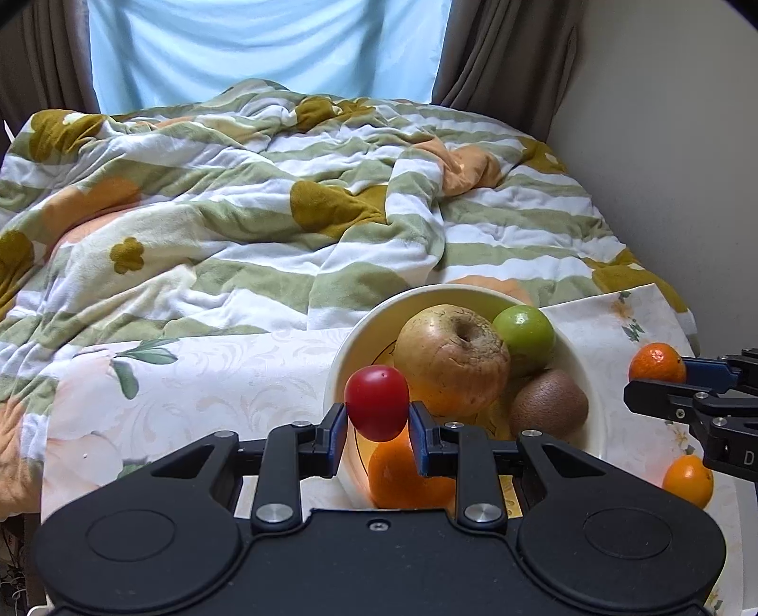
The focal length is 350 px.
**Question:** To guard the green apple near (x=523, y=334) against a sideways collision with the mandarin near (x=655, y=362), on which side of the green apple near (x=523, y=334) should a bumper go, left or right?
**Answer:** right

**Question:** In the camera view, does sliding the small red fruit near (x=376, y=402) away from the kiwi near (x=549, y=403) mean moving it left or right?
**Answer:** left

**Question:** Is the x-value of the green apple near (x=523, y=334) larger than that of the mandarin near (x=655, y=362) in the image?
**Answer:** no

